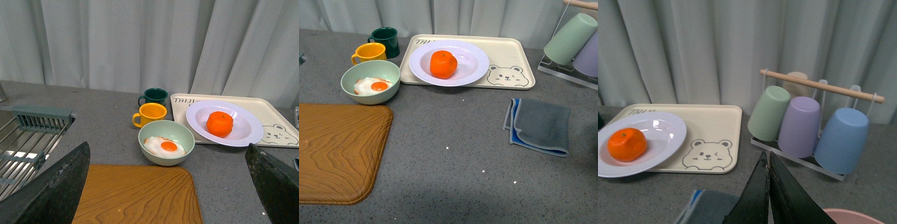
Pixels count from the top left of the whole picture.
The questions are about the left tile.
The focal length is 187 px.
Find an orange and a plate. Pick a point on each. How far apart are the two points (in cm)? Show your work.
Orange: at (220, 124), depth: about 50.7 cm
Plate: at (245, 128), depth: about 57.0 cm
Offset across the image: about 10.3 cm
Depth offset = 57.0 - 50.7 = 6.3 cm
Total distance = sqrt(offset across the image^2 + depth offset^2) = sqrt(10.3^2 + 6.3^2) = 12.1 cm
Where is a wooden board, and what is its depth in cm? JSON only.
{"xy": [138, 195], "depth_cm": 36.1}
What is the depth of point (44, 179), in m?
0.069
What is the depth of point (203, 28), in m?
0.605
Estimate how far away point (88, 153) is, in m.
0.098
